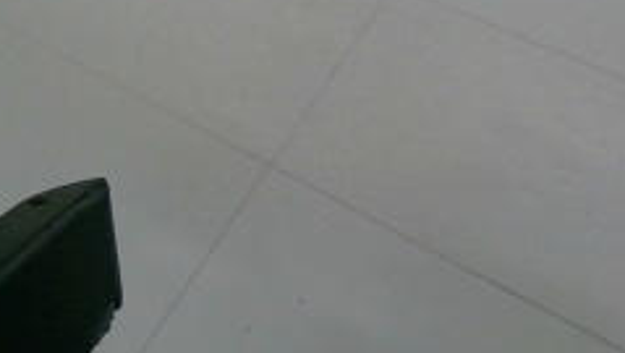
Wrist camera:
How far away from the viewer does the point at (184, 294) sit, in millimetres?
Estimated at 189 mm.
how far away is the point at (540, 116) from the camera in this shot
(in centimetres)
Depth: 20.2 cm.
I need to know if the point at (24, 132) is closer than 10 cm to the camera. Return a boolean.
false
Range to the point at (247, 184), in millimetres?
Looks like 202 mm.
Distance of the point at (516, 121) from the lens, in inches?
About 7.9 in from the camera.
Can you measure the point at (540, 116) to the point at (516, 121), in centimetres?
0.9 cm
